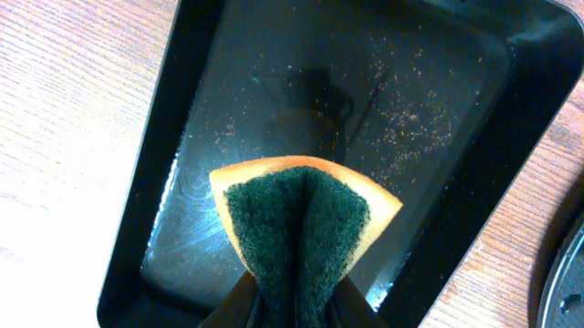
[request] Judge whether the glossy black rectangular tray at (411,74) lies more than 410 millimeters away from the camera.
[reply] Nope.
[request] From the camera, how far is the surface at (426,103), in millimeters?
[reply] Roughly 181 millimeters.
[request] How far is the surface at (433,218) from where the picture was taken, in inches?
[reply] Roughly 7.7 inches.
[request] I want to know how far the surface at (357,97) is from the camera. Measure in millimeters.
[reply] Roughly 181 millimeters.
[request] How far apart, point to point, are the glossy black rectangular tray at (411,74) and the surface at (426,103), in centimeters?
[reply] Roughly 2.0 centimeters.
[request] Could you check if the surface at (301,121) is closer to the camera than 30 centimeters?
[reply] Yep.
